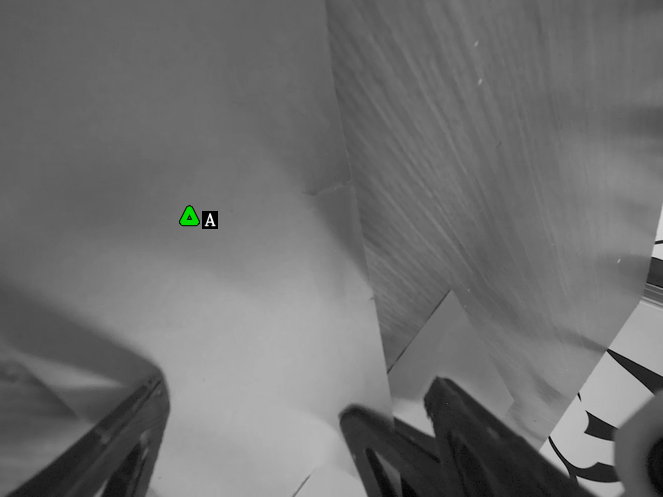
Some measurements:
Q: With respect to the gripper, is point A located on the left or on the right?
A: That's left.
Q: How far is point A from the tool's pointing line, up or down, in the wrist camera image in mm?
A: Should be 58mm up.
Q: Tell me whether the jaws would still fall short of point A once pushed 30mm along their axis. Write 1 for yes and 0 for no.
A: 0
